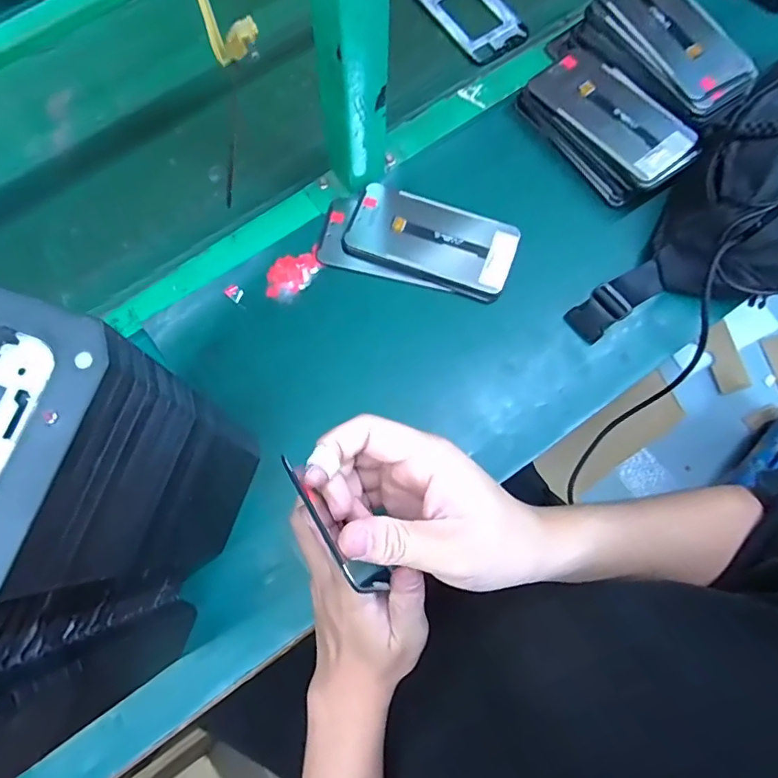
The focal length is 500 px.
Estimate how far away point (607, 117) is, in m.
0.47
